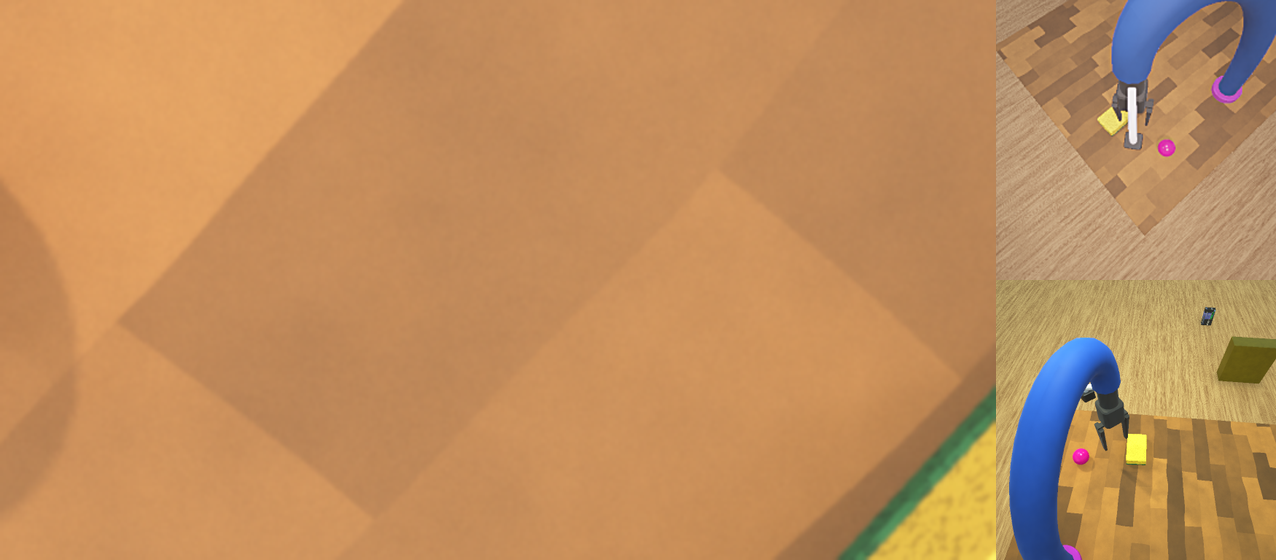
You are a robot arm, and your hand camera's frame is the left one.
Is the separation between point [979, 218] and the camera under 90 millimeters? no
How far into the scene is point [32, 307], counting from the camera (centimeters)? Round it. 20
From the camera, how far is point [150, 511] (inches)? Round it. 8
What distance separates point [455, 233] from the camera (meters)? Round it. 0.20
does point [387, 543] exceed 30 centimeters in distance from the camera no
